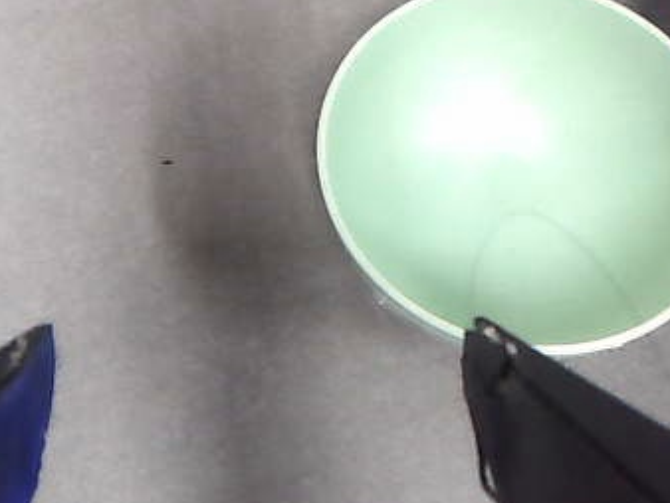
Input: Range to the green bowl at (530, 159), in centimetres? Reply in plain English.
Output: Somewhere near 40.5 centimetres.
Input: Looking at this photo, what's the depth of the spot at (16, 395), in centimetres? Reply in plain English.
Output: The camera is 11.1 centimetres from the spot at (16, 395).
Input: What's the camera depth reading for the spot at (637, 204), in centimetres? Reply in plain English.
Output: Maybe 36.7 centimetres.
Input: How far off is the spot at (399, 474) from whoever took this picture, in centimetres? Reply in plain English.
Output: Approximately 37.2 centimetres.
Input: Please report the distance between the lens and the spot at (113, 88). I need it in centimetres. Reply in plain English.
Output: Close to 42.6 centimetres.
Input: Tell me how far it is between the green bowl at (530, 159) and the spot at (16, 395). I need it in centimetres. Reply in plain English.
Output: I'd say 32.5 centimetres.
Input: Along the viewing direction, how far away is the spot at (633, 46), in centimetres? Reply in plain English.
Output: Roughly 35.8 centimetres from the viewpoint.
Input: Checking: how far is the spot at (219, 66) from my camera right now, in centimetres? Reply in plain English.
Output: Somewhere near 43.0 centimetres.
